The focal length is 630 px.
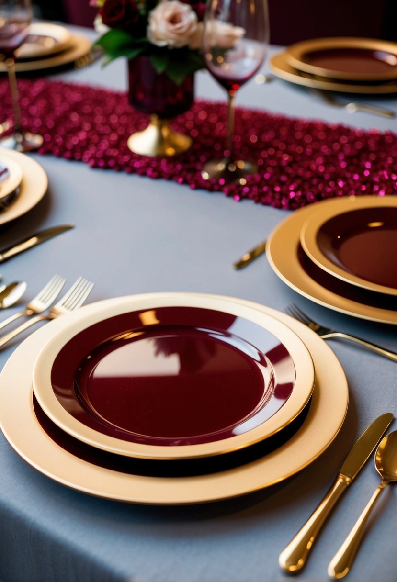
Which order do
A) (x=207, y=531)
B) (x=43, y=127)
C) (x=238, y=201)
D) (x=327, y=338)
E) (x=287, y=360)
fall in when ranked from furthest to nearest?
(x=43, y=127), (x=238, y=201), (x=327, y=338), (x=287, y=360), (x=207, y=531)

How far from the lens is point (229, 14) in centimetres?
95

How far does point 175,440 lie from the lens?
0.50 m

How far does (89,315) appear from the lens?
2.08 feet

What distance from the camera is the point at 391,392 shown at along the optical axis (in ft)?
2.00

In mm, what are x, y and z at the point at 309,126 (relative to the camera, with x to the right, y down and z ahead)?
(213, -315, 1213)

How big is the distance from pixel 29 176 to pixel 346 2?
6.36 ft

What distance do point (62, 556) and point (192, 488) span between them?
111mm

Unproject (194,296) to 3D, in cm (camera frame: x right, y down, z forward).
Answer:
(0, 1, 67)

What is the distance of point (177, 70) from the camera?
105 cm

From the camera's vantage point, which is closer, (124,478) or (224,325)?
(124,478)

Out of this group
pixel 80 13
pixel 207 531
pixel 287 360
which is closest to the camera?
pixel 207 531

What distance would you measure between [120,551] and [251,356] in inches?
8.8

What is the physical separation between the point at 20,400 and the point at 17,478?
7 centimetres

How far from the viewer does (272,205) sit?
972 millimetres

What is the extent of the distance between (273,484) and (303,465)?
0.10ft

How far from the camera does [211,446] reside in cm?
47

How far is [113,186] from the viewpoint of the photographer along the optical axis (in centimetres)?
104

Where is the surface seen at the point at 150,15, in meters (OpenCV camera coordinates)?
(-0.08, -0.44, 1.01)

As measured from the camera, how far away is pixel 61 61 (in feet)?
4.97

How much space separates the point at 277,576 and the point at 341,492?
9 centimetres

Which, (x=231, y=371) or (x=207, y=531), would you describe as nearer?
(x=207, y=531)

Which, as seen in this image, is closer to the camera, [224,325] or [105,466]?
[105,466]
